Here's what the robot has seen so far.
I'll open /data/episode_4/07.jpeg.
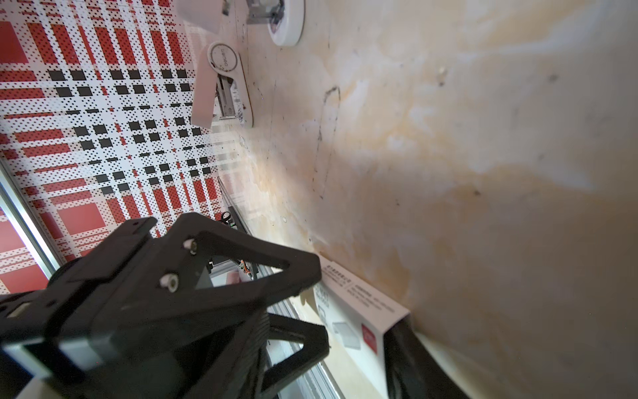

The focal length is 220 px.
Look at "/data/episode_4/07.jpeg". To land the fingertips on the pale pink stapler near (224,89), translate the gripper eight centimetres to the left, eight centimetres up and fifteen centimetres forward.
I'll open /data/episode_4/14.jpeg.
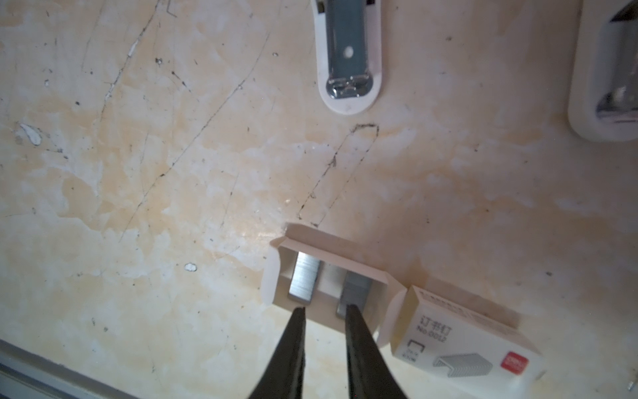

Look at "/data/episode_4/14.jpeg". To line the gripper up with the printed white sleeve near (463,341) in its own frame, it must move one centimetre down.
